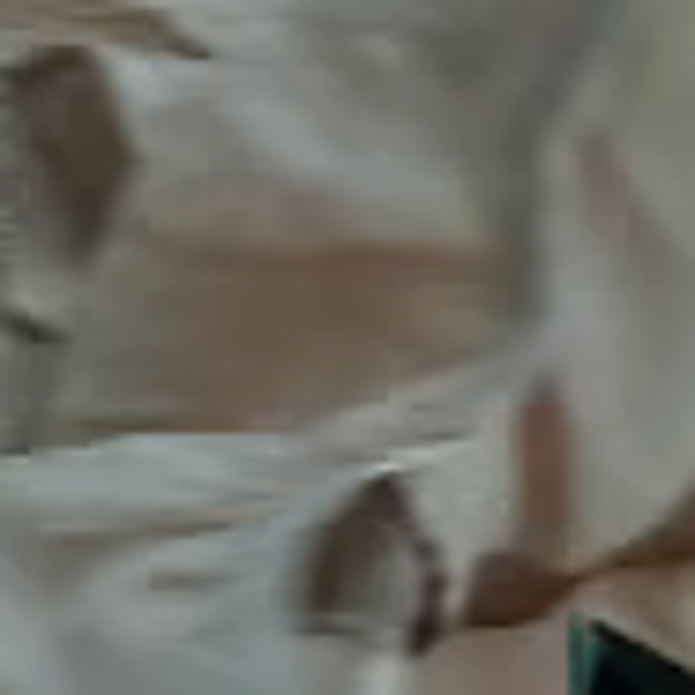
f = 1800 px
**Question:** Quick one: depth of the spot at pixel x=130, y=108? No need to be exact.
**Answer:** about 311 mm

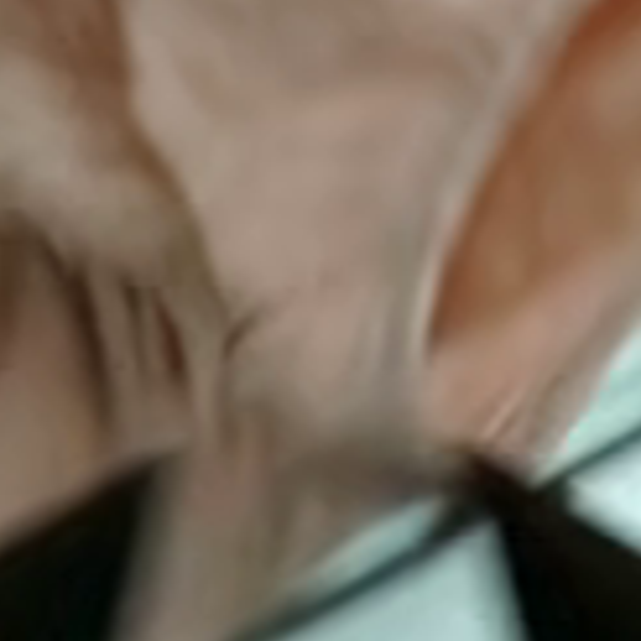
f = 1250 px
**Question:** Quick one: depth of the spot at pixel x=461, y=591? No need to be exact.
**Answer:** about 430 mm

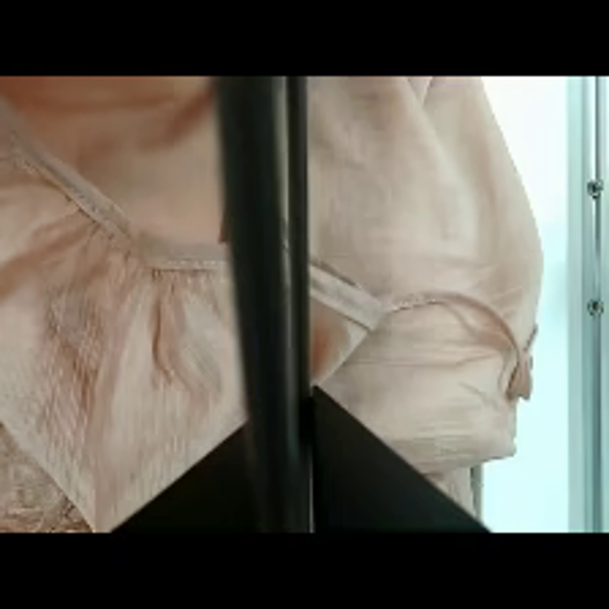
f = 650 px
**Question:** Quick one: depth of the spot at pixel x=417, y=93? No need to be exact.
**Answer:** about 314 mm

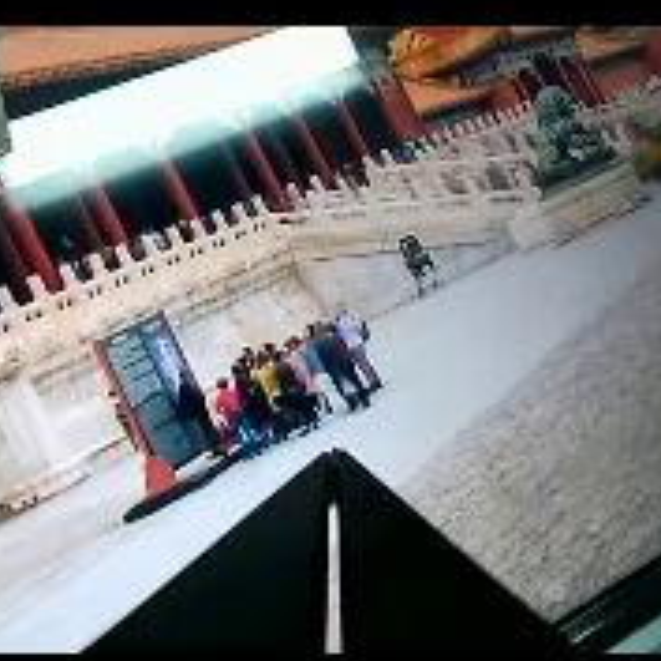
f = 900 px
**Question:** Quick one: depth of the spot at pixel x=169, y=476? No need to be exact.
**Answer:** about 428 mm

